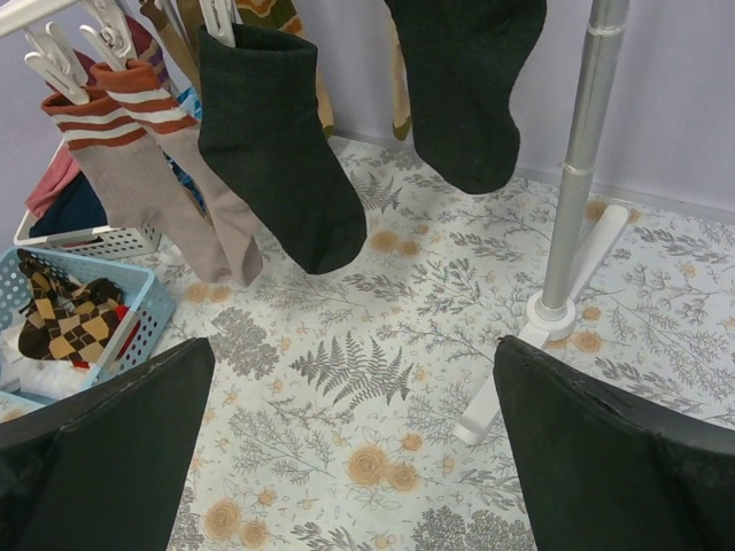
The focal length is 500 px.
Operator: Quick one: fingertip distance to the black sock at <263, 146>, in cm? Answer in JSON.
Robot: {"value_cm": 25.6}
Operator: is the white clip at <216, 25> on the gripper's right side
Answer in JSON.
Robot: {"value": false}
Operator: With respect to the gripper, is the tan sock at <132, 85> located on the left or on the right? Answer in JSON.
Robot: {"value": "left"}
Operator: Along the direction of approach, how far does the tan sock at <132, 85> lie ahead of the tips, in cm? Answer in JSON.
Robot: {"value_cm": 25.4}
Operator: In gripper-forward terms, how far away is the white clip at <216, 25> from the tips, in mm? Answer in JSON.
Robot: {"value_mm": 233}
